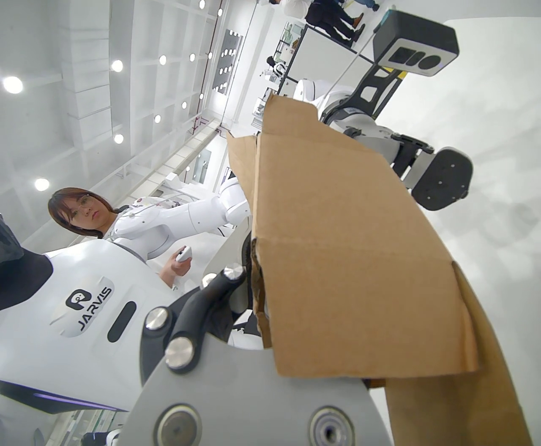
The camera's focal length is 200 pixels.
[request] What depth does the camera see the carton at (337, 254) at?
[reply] 7 cm.
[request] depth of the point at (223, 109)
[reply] 603 cm.
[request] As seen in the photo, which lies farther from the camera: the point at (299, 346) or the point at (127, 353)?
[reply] The point at (127, 353).
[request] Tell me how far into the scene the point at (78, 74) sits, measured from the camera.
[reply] 312 cm.
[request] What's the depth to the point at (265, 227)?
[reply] 7 cm.
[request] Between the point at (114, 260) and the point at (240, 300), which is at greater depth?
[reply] The point at (114, 260).
